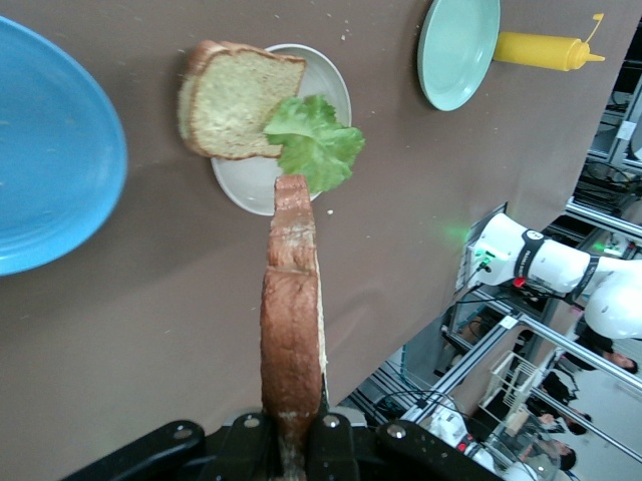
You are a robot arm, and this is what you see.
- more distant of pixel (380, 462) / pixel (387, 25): pixel (387, 25)
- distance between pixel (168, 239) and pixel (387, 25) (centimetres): 39.1
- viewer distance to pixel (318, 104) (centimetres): 34.0
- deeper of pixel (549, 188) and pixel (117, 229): pixel (549, 188)
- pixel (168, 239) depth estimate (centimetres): 43.2
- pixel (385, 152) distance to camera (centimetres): 61.9
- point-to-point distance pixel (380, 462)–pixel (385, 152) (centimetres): 56.0
